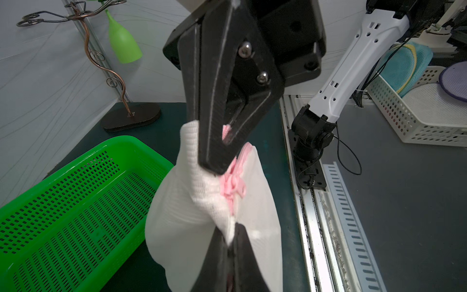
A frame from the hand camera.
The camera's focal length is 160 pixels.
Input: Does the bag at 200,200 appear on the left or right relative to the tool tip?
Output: Left.
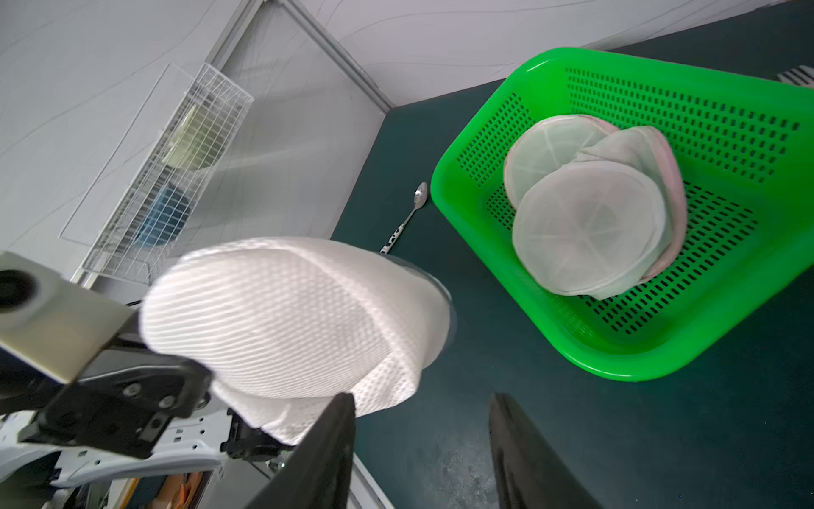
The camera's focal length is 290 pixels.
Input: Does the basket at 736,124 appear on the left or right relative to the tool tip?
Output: Right.
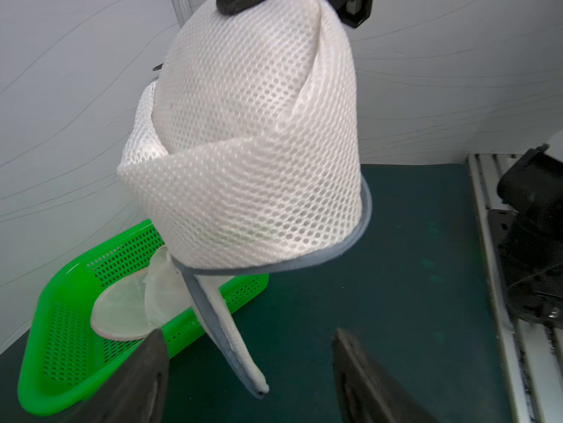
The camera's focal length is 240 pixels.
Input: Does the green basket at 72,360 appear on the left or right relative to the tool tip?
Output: Left.
